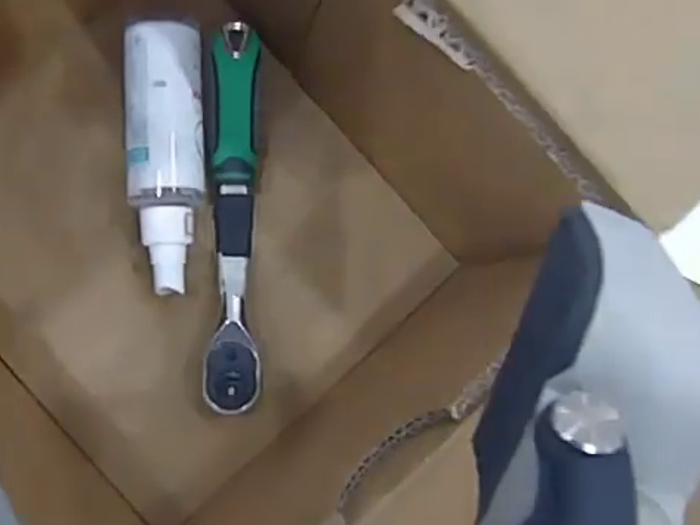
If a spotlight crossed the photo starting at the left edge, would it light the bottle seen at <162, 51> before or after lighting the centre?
before
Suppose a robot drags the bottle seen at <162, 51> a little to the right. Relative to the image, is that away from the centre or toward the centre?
toward the centre
